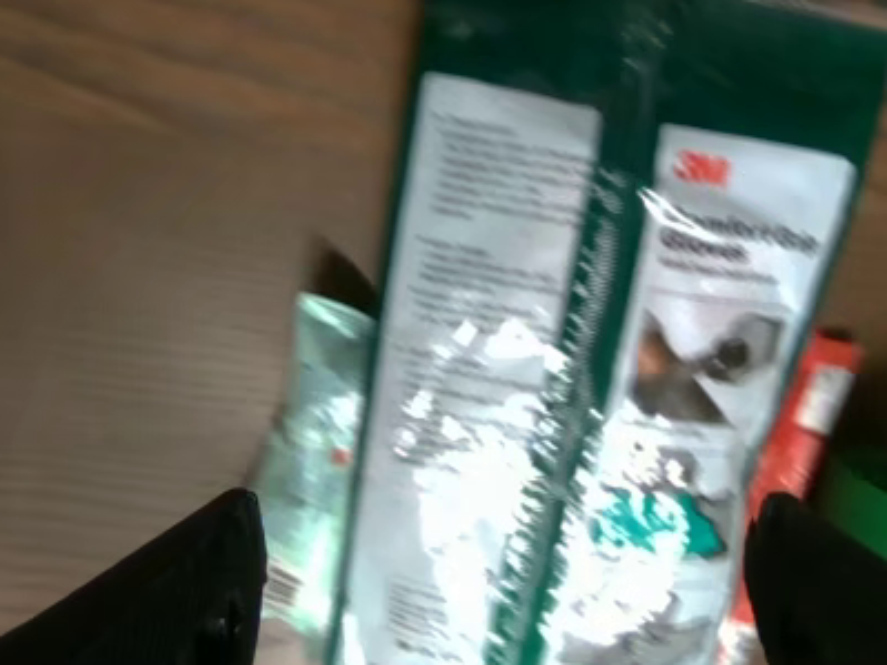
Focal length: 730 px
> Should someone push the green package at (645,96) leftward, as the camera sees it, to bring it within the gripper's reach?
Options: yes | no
yes
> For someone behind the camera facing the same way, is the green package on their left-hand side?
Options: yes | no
no
